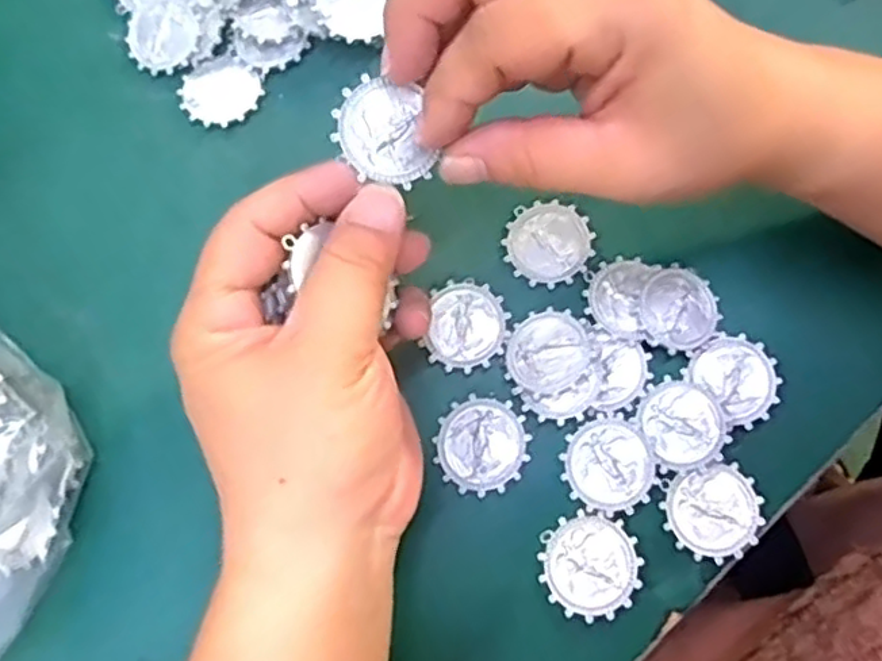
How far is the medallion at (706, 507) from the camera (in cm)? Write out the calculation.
Edges: (660, 504), (762, 504)
True span ≈ 3.6 cm
Span in pixels = 762 - 660 = 102 px
Focal length ≈ 770 px
Depth = focal length * true span / span in pixels = 770 * 3.6 / 102 = 27.2 cm
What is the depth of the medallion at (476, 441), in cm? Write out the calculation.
Edges: (482, 398), (482, 498)
True span ≈ 3.6 cm
Span in pixels = 498 - 398 = 100 px
Depth = focal length * true span / span in pixels = 770 * 3.6 / 100 = 27.7 cm
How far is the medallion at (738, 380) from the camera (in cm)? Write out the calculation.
Edges: (700, 346), (767, 418)
True span ≈ 3.6 cm
Span in pixels = sqrt((767 - 700)^2 + (418 - 346)^2) = 98 px
Depth = focal length * true span / span in pixels = 770 * 3.6 / 98 = 28.3 cm
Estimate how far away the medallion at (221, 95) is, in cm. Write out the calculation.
Edges: (177, 92), (264, 92)
True span ≈ 3.6 cm
Span in pixels = 264 - 177 = 87 px
Depth = focal length * true span / span in pixels = 770 * 3.6 / 87 = 31.9 cm
